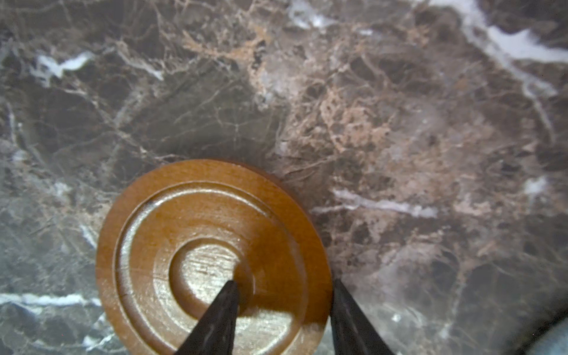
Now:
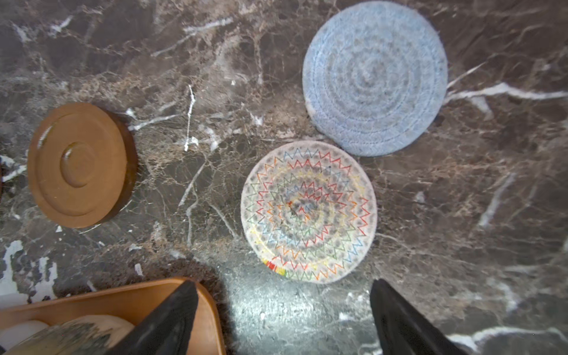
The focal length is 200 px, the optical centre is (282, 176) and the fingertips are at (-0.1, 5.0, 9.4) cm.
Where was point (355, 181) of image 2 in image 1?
out of view
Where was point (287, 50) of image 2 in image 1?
[512, 307]
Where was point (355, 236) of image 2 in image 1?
out of view
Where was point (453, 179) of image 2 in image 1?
out of view
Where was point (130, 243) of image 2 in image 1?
out of view
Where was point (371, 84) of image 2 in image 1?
out of view
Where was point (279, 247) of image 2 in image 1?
out of view
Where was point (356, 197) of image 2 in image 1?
out of view
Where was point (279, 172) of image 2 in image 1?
out of view
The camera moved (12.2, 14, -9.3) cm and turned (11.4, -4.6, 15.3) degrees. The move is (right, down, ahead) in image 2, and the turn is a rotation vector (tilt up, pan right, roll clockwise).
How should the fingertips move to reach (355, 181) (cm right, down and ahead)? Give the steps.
In image 1: out of view, so can't triangulate
Depth by eye ~ 15.2 cm
Right of the camera = (x - centre x) * depth / focal length = (355 - 282) * 15.2 / 200 = 5.5 cm
Down from the camera = (y - centre y) * depth / focal length = (181 - 176) * 15.2 / 200 = 0.4 cm
From the fingertips = (right, down, depth) - fingertips = (5.5, 0.4, 15.2) - (-0.1, 5.0, 9.4) = (5.6, -4.6, 5.8) cm
Between the fingers? no
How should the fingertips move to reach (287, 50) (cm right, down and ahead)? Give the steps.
In image 1: (512, 307)
Lens distortion: small
Corrected for the turn = (512, 307) rotated by (-11.4, 4.6, -15.3) degrees = (634, 302)
Disparity in x = 634 - 287 = 347 px
Pixels from centre = 634 - 282 = 352 px
Depth = (focal length * move right - pixels from centre * move ahead) / disparity = (200 * 12.2 - 352 * (-9.3)) / 347 = (2440 - (-3273.6)) / 347 = 5713.6 / 347 = 16.5 cm
Right of the camera ~ 0.5 cm
Down from the camera ~ -9.8 cm
From the fingertips = (right, down, depth) - fingertips = (0.5, -9.8, 16.5) - (-0.1, 5.0, 9.4) = (0.6, -14.8, 7.1) cm
Between the fingers? no
